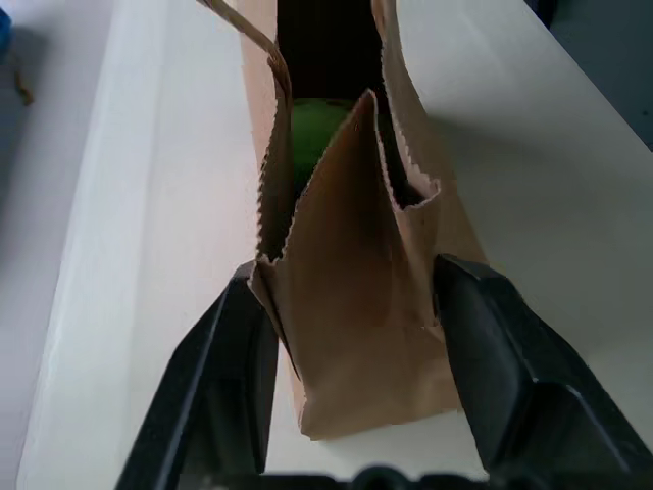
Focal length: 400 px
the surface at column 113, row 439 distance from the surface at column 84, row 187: 16.7 cm
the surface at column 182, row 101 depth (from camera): 30.0 cm
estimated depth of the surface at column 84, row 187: 26.9 cm
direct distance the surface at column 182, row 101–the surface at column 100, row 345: 18.6 cm
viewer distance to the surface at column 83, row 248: 24.4 cm
